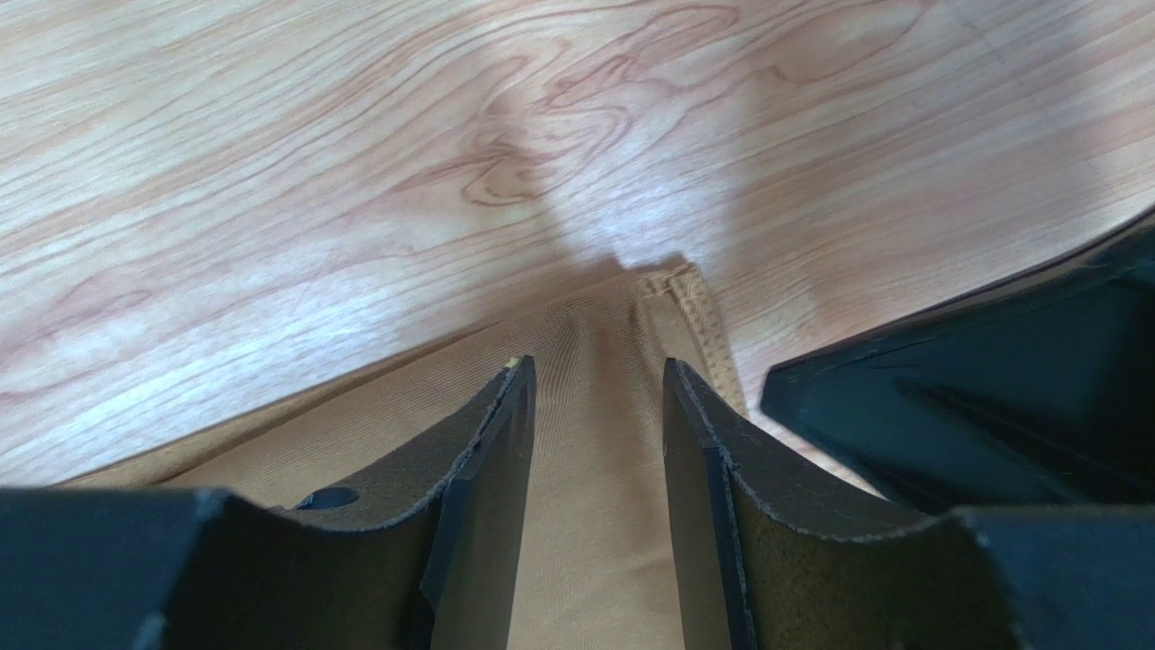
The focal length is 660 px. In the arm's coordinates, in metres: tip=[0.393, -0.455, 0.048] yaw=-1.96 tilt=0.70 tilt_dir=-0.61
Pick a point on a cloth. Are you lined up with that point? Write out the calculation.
Cloth: pixel (598, 338)
Spot straight below the gripper: (579, 340)
Error right in the image ≈ 0.005 m
Error up in the image ≈ 0.000 m
Image right, in the arm's axes = (cos(yaw), sin(yaw)) = (cos(-1.96), sin(-1.96)) = (-0.379, -0.925)
Image up, in the arm's axes = (-sin(yaw), cos(yaw)) = (0.925, -0.379)
Move = error right * image right + error up * image up = 0.005 * (-0.379, -0.925) + 0.000 * (0.925, -0.379) = (-0.002, -0.005) m
New position = tip + move = (0.393, -0.455) + (-0.002, -0.005) = (0.391, -0.460) m
Length of the move = sqrt((-0.002)^2 + (-0.005)^2) = 0.005 m
Lined up (within 0.02 m)? 0.005 < 0.02, so yes
